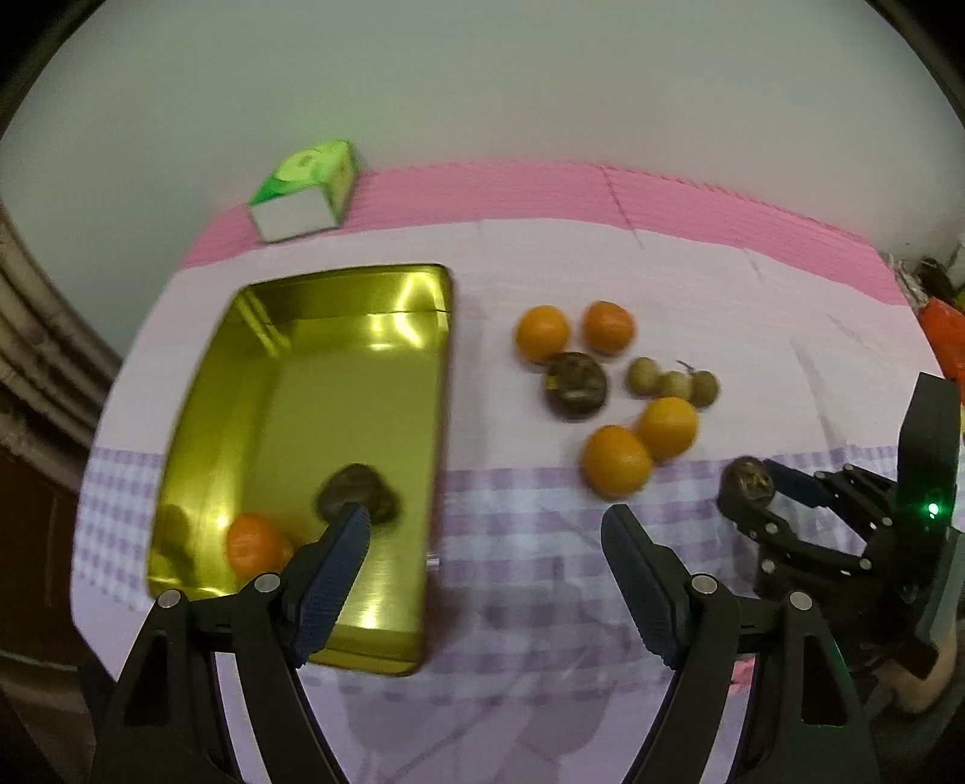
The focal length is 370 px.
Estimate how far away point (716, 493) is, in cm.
19.8
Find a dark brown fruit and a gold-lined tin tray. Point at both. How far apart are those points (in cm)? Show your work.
Dark brown fruit: at (574, 382), depth ≈ 21.3 cm
Gold-lined tin tray: at (323, 371), depth ≈ 24.8 cm
Offset in the image plane ≈ 16.8 cm
Depth offset = 24.8 - 21.3 = 3.5 cm
Straight-line distance = √(offset in the image plane² + depth offset²) = √(16.8² + 3.5²) = 17.2 cm
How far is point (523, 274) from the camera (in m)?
0.29
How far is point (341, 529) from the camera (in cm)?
9.0
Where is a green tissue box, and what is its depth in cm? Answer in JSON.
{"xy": [303, 197], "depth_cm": 29.7}
